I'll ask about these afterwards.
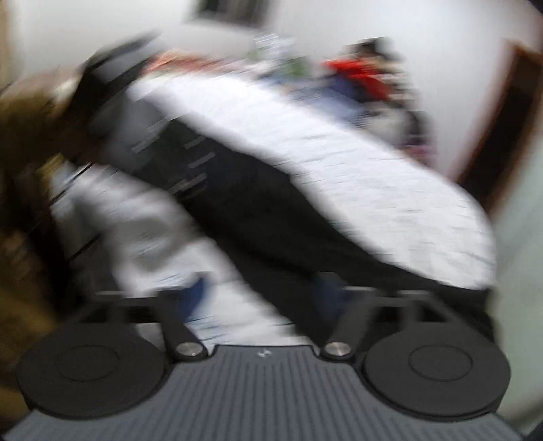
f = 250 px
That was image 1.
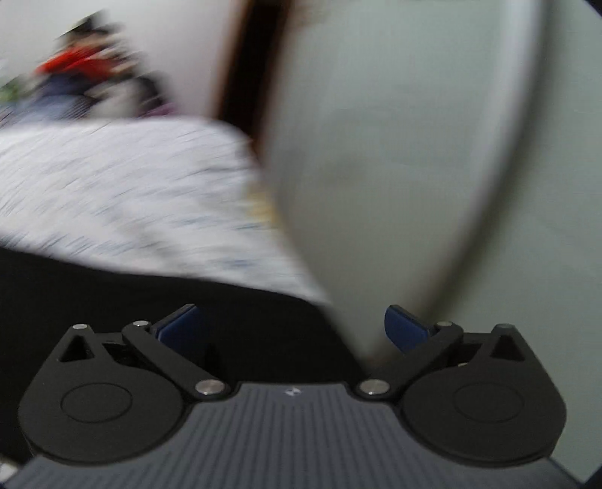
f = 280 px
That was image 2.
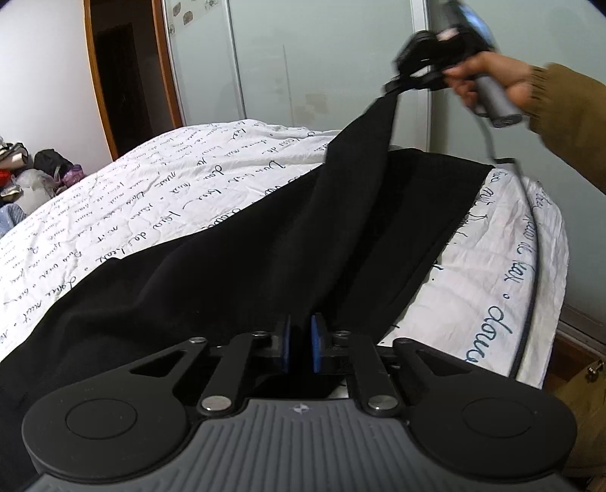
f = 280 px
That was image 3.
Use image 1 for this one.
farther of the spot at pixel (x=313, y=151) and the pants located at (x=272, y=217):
the spot at pixel (x=313, y=151)
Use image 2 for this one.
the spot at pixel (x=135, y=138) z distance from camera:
52.2 centimetres
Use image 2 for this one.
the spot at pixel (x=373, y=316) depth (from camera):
53.0 centimetres
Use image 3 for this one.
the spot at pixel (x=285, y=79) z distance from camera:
80.5 centimetres
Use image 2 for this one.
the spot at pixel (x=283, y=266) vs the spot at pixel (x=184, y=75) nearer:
the spot at pixel (x=283, y=266)
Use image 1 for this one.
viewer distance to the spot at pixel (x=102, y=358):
4.5 centimetres
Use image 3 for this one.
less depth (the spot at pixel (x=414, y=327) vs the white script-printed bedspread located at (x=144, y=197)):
the spot at pixel (x=414, y=327)
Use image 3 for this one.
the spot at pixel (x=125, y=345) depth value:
15.1 centimetres
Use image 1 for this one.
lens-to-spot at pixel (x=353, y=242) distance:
35.3 centimetres
